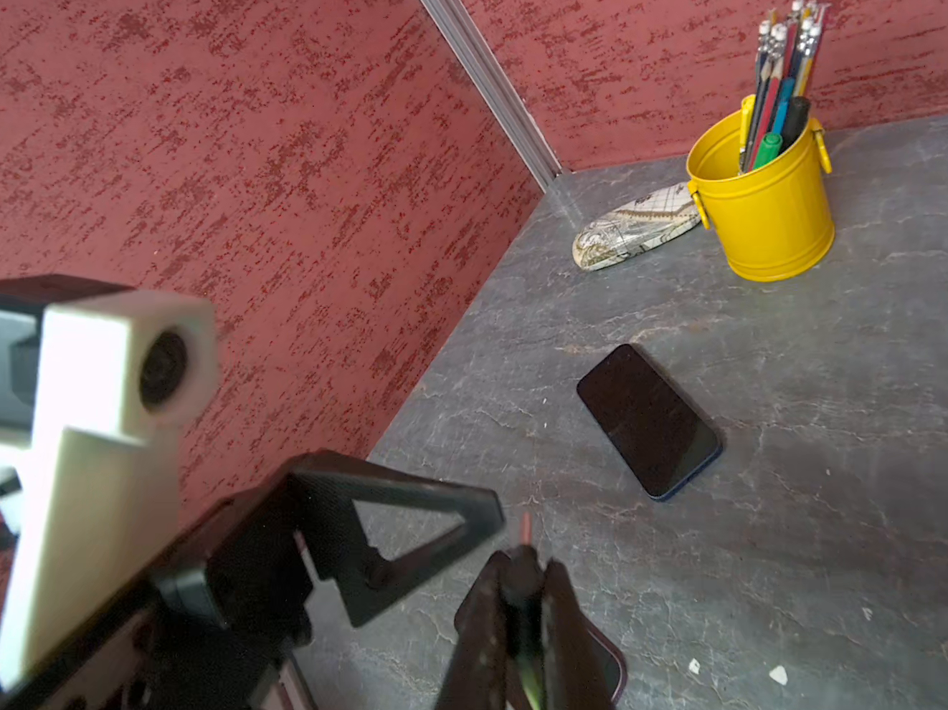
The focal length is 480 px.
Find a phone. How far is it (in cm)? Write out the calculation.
Position in the image: (667, 444)
Edges: (615, 446), (678, 392)
Span in pixels = √((678 − 615)² + (446 − 392)²) = 83 px
Actual span ≈ 6.9 cm
Depth = focal length × actual span / span in pixels = 480 × 6.9 / 83 = 39.9 cm
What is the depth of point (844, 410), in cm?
34.2
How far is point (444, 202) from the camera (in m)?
0.740
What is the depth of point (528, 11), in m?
0.635
